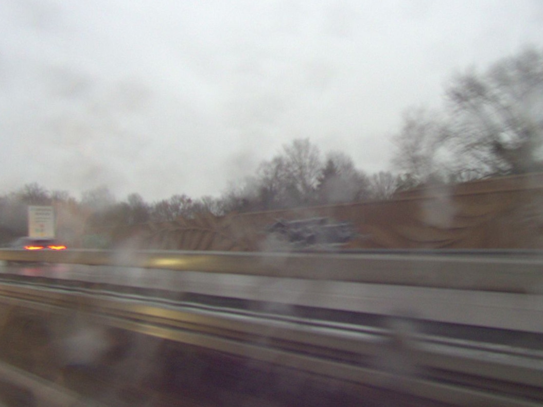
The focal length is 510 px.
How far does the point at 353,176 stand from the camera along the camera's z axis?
75.3 m

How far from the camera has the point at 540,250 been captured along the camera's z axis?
17961mm

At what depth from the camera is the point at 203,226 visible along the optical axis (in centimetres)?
4070

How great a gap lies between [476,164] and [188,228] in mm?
23102

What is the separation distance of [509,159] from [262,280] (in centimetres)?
3745

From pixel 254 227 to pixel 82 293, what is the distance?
89.4 ft

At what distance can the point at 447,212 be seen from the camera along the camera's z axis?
2138 cm

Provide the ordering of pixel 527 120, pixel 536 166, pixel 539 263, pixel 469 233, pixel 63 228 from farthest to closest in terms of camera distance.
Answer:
pixel 63 228 → pixel 536 166 → pixel 527 120 → pixel 469 233 → pixel 539 263

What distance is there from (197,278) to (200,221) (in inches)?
1445

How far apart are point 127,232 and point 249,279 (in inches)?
2113

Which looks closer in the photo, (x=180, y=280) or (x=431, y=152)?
(x=180, y=280)

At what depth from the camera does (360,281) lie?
352 centimetres

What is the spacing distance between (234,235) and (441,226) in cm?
1789

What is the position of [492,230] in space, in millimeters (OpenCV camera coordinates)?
(8729, 1015, 19639)

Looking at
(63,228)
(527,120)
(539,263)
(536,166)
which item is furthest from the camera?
(63,228)

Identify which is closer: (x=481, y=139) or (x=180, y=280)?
(x=180, y=280)

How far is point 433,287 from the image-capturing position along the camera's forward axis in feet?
10.3

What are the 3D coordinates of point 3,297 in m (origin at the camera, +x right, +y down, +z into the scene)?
(-4.13, 1.44, 8.24)

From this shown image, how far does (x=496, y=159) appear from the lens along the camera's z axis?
1544 inches

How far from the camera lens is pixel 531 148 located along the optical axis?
37.7 metres

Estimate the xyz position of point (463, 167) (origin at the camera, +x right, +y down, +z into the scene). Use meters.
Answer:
(16.50, -3.00, 43.06)

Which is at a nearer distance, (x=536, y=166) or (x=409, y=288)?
(x=409, y=288)

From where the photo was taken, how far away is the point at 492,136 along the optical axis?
38.2 metres
